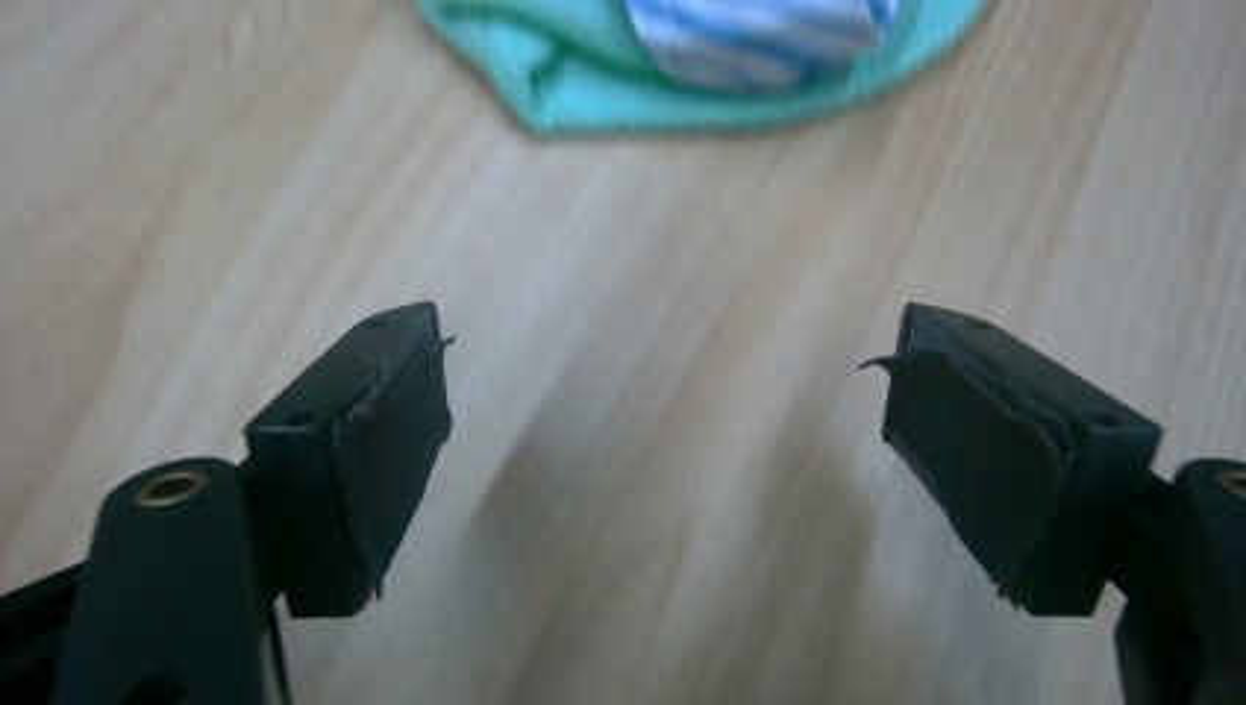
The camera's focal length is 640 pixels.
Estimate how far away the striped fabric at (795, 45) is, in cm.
13.9
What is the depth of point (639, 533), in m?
0.110
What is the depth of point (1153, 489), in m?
0.067
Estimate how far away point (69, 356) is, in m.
0.128
